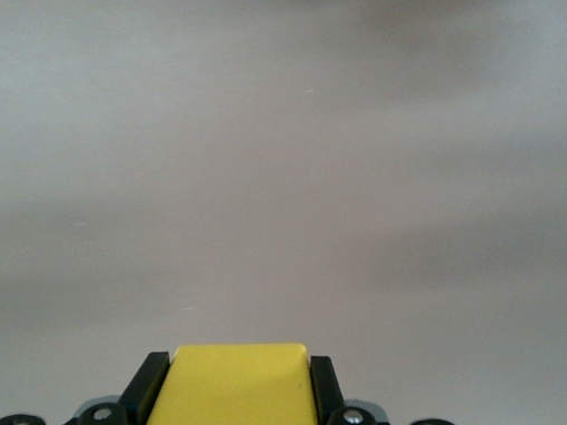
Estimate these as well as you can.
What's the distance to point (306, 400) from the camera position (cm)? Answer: 12.7 centimeters
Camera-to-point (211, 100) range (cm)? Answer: 42.8 centimeters
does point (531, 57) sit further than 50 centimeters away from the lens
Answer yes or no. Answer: no
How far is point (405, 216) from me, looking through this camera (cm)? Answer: 45.8 centimeters
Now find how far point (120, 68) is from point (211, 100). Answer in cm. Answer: 9.4 centimeters
